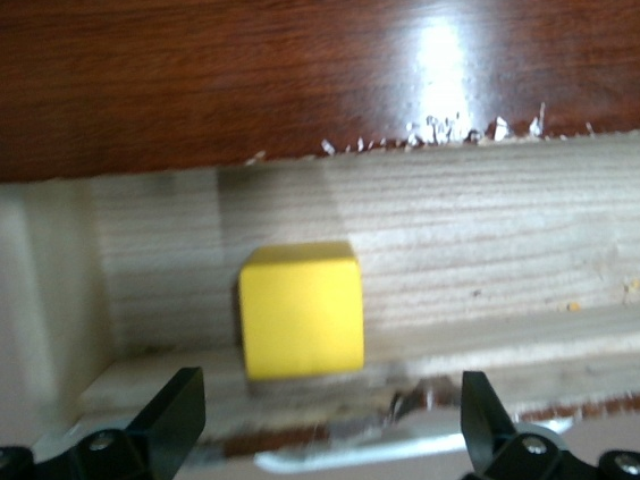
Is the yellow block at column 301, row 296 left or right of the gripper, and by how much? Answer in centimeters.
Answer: 1.7 left
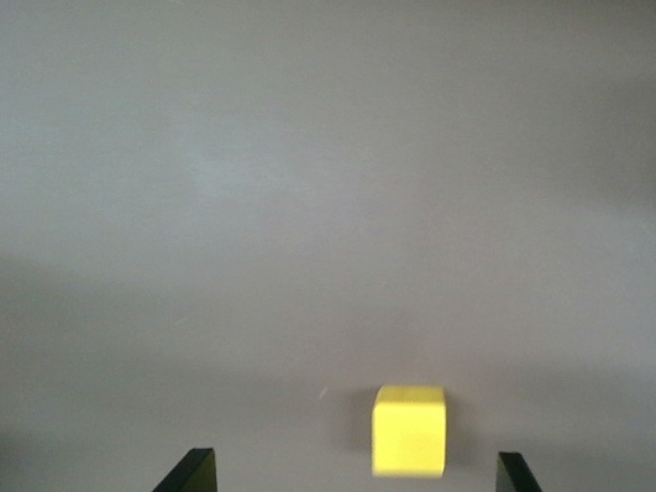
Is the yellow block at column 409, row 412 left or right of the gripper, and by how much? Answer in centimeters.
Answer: 2.4 right
